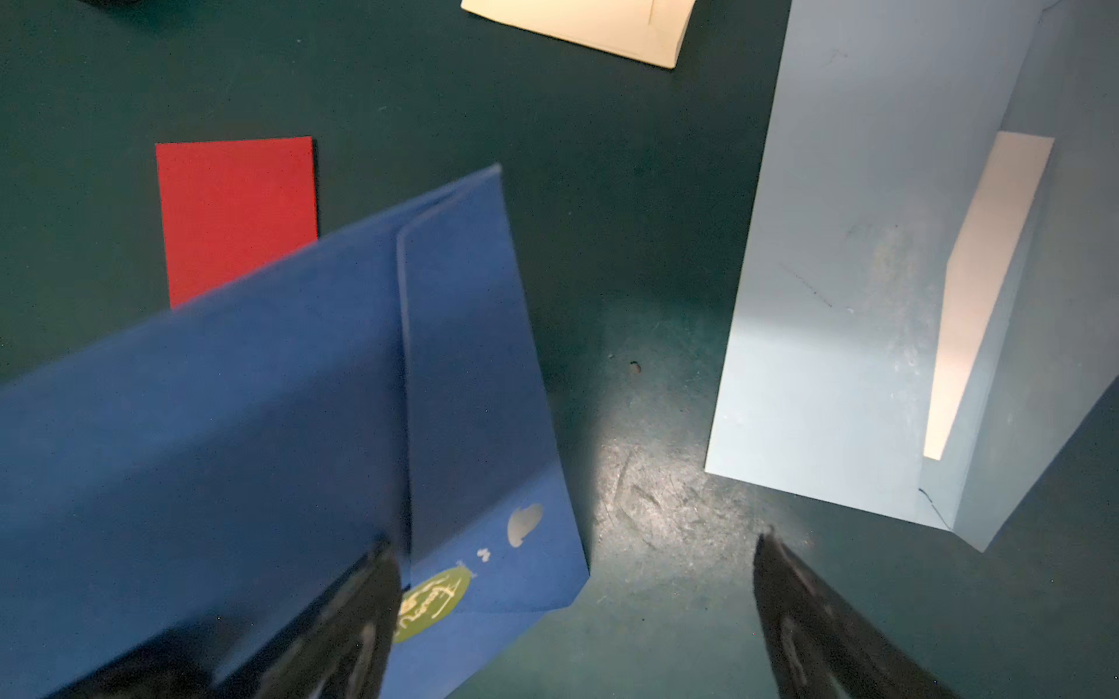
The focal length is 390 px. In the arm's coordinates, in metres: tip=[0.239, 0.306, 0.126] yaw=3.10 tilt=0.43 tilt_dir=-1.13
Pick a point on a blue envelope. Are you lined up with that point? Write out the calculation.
Blue envelope: pixel (165, 445)
Where the gripper would land: (614, 428)
Error right in the picture ≈ -0.046 m
Error up in the picture ≈ 0.040 m (as if seen from straight overhead; perspective puts the point's pixel below the landing spot)
Picture right, in the arm's axes = (cos(yaw), sin(yaw)) = (cos(3.10), sin(3.10)) = (-0.999, 0.042)
Picture up, in the arm's axes = (-sin(yaw), cos(yaw)) = (-0.042, -0.999)
Move = error right × picture right + error up × picture up = -0.046 × (-0.999, 0.042) + 0.040 × (-0.042, -0.999) = (0.044, -0.042) m
Goal = tip + move = (0.239, 0.306) + (0.044, -0.042) = (0.283, 0.264) m
Length of the move = √(0.044² + (-0.042)²) = 0.061 m
Lined up (within 0.02 m)? 0.061 ≥ 0.02, so no
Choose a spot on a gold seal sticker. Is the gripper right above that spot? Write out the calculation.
Gold seal sticker: pixel (433, 598)
Where the gripper would land: (614, 428)
Error right in the picture ≈ -0.047 m
Error up in the picture ≈ -0.026 m
Picture right, in the arm's axes = (cos(yaw), sin(yaw)) = (cos(3.10), sin(3.10)) = (-0.999, 0.042)
Picture up, in the arm's axes = (-sin(yaw), cos(yaw)) = (-0.042, -0.999)
Move = error right × picture right + error up × picture up = -0.047 × (-0.999, 0.042) + (-0.026) × (-0.042, -0.999) = (0.048, 0.024) m
Goal = tip + move = (0.239, 0.306) + (0.048, 0.024) = (0.287, 0.330) m
Length of the move = √(0.048² + 0.024²) = 0.054 m
Lined up (within 0.02 m)? 0.054 ≥ 0.02, so no
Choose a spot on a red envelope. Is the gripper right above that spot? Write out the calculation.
Red envelope: pixel (235, 187)
Where the gripper would land: (614, 428)
Error right in the picture ≈ -0.228 m
Error up in the picture ≈ 0.123 m
Picture right, in the arm's axes = (cos(yaw), sin(yaw)) = (cos(3.10), sin(3.10)) = (-0.999, 0.042)
Picture up, in the arm's axes = (-sin(yaw), cos(yaw)) = (-0.042, -0.999)
Move = error right × picture right + error up × picture up = -0.228 × (-0.999, 0.042) + 0.123 × (-0.042, -0.999) = (0.223, -0.132) m
Goal = tip + move = (0.239, 0.306) + (0.223, -0.132) = (0.462, 0.174) m
Length of the move = √(0.223² + (-0.132)²) = 0.259 m
Lined up (within 0.02 m)? 0.259 ≥ 0.02, so no
